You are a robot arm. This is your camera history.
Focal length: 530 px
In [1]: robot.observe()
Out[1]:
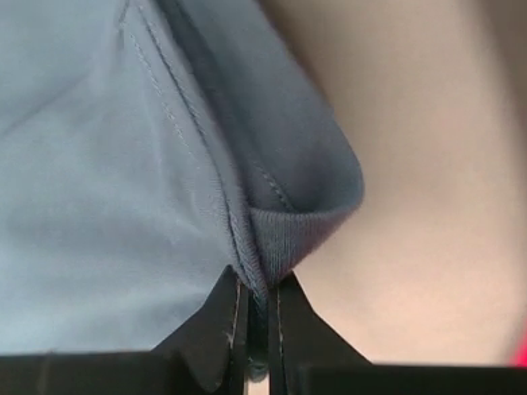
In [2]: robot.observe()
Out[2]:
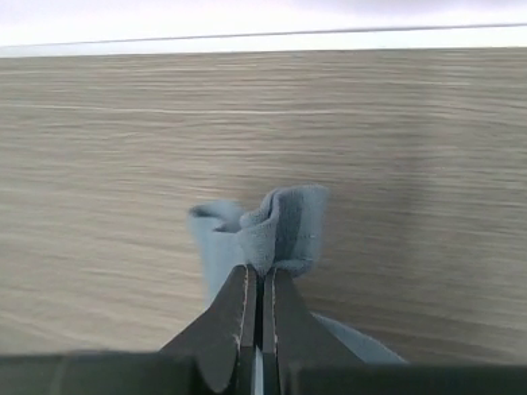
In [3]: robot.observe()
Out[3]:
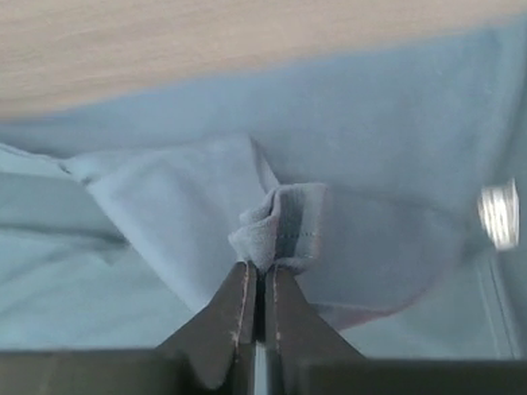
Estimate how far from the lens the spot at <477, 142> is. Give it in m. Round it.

0.28

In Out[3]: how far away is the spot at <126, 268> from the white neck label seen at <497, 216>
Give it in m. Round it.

0.25

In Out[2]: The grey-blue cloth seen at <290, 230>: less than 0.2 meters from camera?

yep

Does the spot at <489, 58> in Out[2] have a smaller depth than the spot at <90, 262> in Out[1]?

nope

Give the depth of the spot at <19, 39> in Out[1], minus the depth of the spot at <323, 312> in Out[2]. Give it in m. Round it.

-0.13

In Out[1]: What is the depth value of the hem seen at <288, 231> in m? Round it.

0.13

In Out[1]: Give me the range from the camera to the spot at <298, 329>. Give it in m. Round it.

0.09

